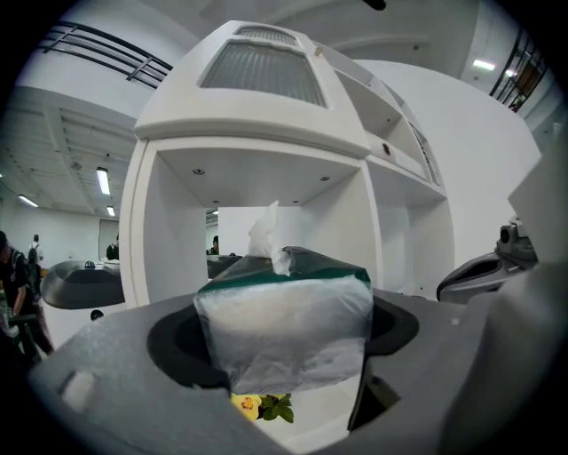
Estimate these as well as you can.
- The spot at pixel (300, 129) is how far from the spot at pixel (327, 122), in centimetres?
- about 4.4 centimetres
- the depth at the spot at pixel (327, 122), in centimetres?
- about 13.6 centimetres
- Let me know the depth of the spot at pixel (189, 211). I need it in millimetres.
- about 189 millimetres
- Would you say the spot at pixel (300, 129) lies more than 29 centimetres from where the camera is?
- no
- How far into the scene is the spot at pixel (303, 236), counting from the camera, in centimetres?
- about 36.5 centimetres
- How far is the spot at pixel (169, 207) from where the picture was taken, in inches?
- about 5.0 inches
